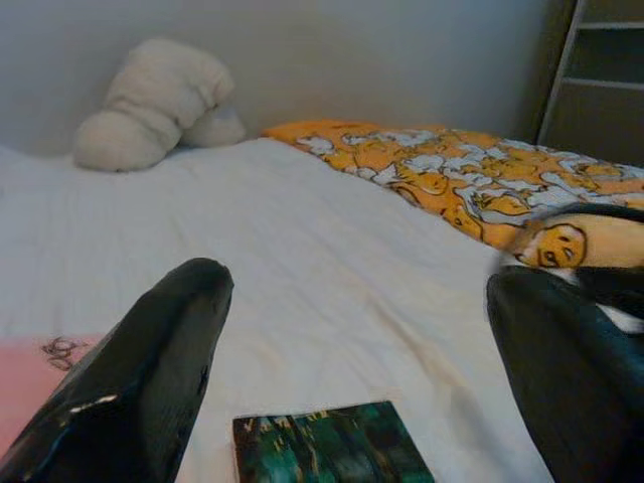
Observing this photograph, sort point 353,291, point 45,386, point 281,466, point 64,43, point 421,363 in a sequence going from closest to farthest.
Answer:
point 45,386 < point 281,466 < point 421,363 < point 353,291 < point 64,43

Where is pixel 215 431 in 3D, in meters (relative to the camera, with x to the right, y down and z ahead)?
(-0.088, 0.152, 0.332)

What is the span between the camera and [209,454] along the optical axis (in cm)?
31.4

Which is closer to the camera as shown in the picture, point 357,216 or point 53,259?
point 53,259

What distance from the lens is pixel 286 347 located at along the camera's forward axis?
43.0 centimetres

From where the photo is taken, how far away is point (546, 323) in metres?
0.077

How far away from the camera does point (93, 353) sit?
0.065 m

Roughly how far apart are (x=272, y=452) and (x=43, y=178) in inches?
31.72

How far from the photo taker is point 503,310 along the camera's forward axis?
0.094 m

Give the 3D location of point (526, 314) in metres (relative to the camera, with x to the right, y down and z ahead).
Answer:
(0.041, 0.015, 0.084)

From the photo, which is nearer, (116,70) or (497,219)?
(497,219)

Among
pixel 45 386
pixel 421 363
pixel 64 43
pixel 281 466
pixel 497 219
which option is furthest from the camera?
pixel 64 43

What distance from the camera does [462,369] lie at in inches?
16.46

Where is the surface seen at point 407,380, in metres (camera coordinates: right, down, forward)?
(0.079, 0.134, 0.399)

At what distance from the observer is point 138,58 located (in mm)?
954

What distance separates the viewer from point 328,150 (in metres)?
1.144

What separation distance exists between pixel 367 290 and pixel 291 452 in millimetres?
265

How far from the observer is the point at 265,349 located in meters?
0.425

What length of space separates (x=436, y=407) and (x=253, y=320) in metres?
0.213

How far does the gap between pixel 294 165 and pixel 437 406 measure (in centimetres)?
75.0

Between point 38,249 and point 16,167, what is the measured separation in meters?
0.428

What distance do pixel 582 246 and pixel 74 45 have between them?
1.141 m

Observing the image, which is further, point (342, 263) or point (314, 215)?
point (314, 215)
